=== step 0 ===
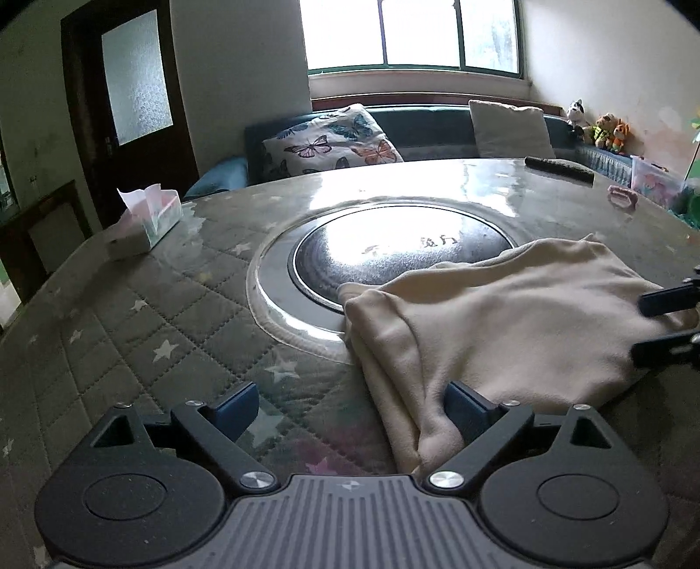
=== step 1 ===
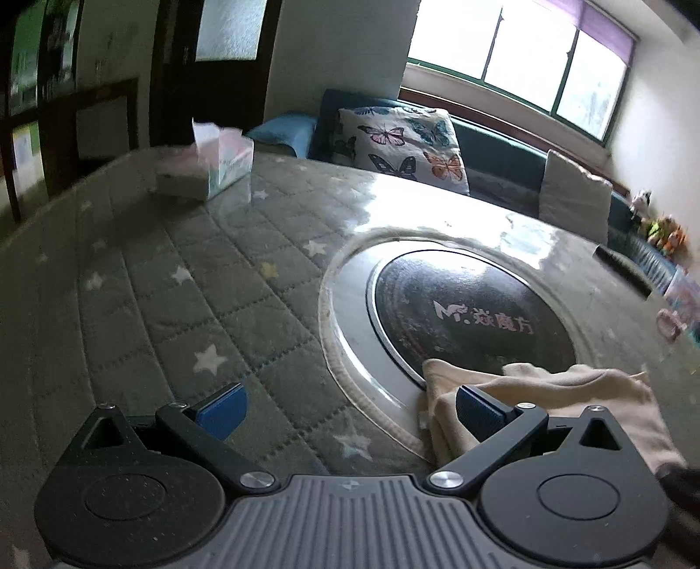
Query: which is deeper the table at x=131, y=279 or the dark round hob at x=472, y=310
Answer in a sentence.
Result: The dark round hob sits farther back.
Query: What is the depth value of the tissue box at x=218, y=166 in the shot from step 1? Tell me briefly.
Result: Maybe 34.7 cm.
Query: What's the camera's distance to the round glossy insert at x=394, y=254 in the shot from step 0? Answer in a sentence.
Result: It's 31.5 cm away.
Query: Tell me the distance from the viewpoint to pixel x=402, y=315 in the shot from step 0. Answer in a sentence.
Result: It's about 20.7 cm away.
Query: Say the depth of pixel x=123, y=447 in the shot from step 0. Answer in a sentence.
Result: That's 6.0 cm.
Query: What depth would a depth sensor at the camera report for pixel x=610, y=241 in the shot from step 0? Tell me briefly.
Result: Roughly 30.7 cm from the viewpoint.
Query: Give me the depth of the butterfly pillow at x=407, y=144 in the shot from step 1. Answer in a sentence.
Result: I'd say 138.9 cm.
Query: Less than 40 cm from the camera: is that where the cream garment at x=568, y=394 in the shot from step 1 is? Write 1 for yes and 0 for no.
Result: 1
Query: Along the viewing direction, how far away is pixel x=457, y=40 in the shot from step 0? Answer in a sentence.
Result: Pixel x=457, y=40 in the shot from step 0 sits about 203.4 cm away.
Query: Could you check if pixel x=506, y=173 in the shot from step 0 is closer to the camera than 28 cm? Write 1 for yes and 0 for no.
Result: 0
